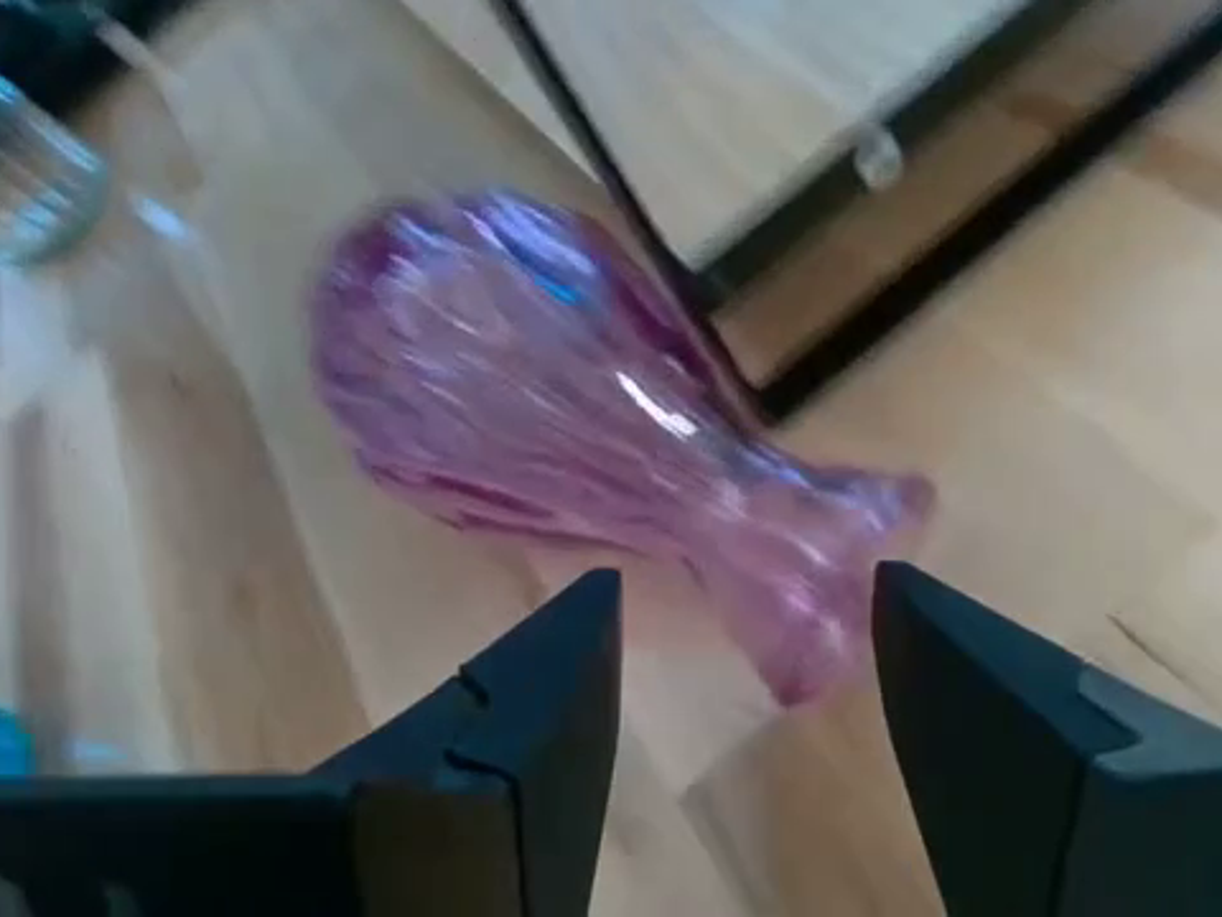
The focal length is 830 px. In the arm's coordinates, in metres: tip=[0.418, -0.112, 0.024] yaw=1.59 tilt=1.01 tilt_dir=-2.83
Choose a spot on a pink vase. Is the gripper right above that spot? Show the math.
Pink vase: pixel (518, 380)
Spot straight below the gripper: (813, 667)
Gap right in the picture ≈ -0.037 m
Gap up in the picture ≈ 0.044 m
Picture right, in the arm's axes = (cos(yaw), sin(yaw)) = (cos(1.59), sin(1.59)) = (-0.019, 1.000)
Picture up, in the arm's axes = (-sin(yaw), cos(yaw)) = (-1.000, -0.019)
Move = gap right × picture right + gap up × picture up = -0.037 × (-0.019, 1.000) + 0.044 × (-1.000, -0.019) = (-0.043, -0.038) m
New position = tip + move = (0.418, -0.112) + (-0.043, -0.038) = (0.375, -0.150) m
Length of the move = √((-0.043)² + (-0.038)²) = 0.057 m
Lined up (within 0.02 m)? 0.057 ≥ 0.02, so no
